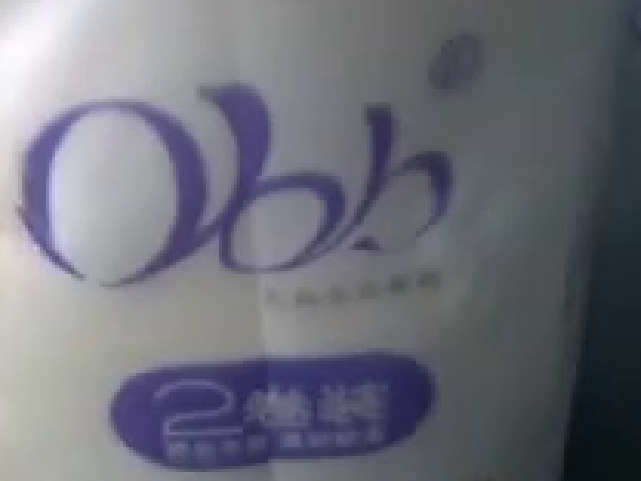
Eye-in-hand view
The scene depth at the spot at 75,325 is 73 mm.
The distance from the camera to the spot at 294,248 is 70 mm.
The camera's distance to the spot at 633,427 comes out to 210 mm.
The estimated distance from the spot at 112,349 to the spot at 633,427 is 161 mm.
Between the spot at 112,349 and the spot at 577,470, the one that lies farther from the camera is the spot at 577,470.
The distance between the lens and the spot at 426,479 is 86 mm.
